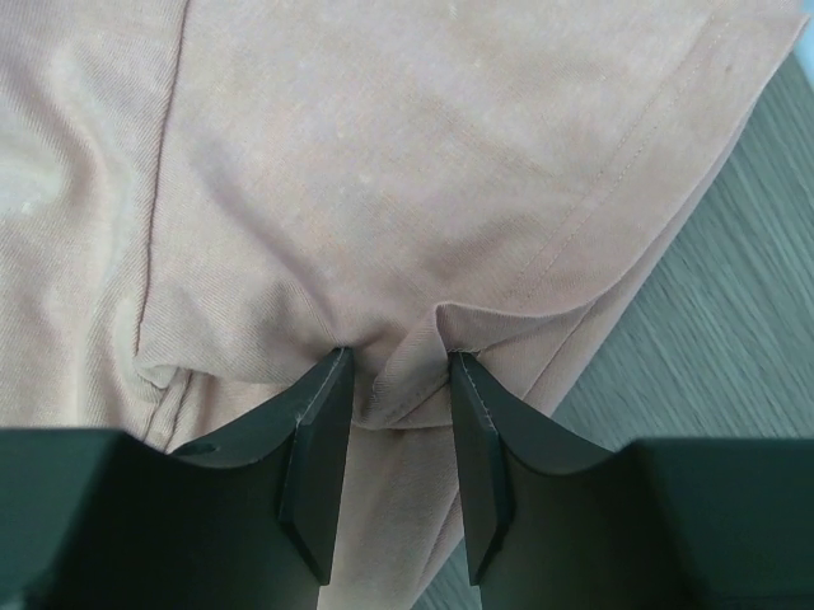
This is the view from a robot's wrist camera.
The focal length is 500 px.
Q1. which way to nudge the arm for the pink cloth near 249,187, left or right
A1. left

Q2. If I'm looking through this camera, how far away is the pink cloth?
A2. 152 mm

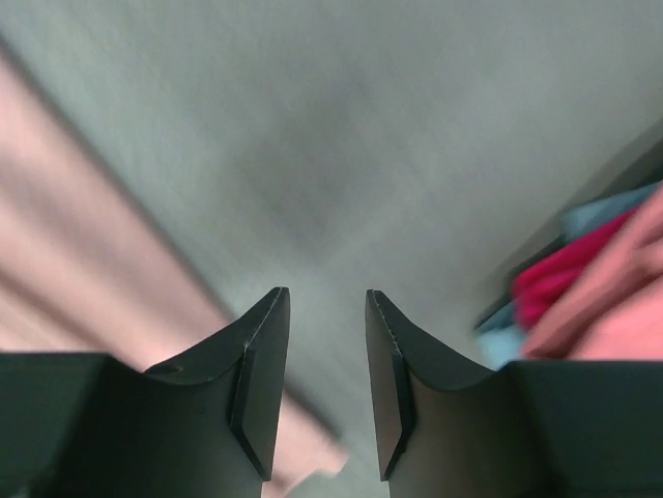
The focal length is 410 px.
Q3. which way to nudge the arm for the pink cloth near 608,316, left or right
A3. right

Q4. If I'm looking through this camera, how far away is the pink cloth near 608,316?
A4. 193 mm

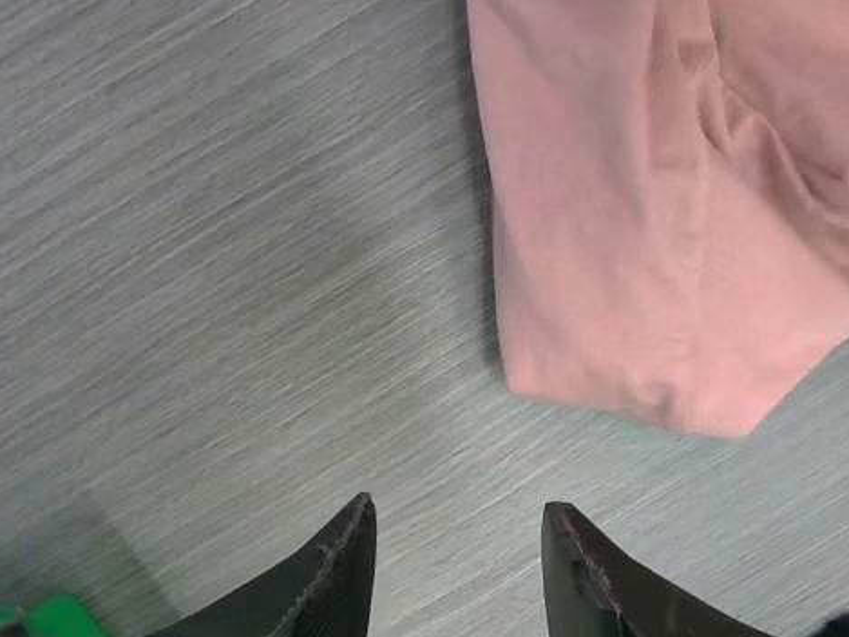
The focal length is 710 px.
Q5. which way to nudge the arm for the coral cloth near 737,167, left or right
A5. right

Q6. If I'm looking through this camera, how far away is the coral cloth?
A6. 263 mm

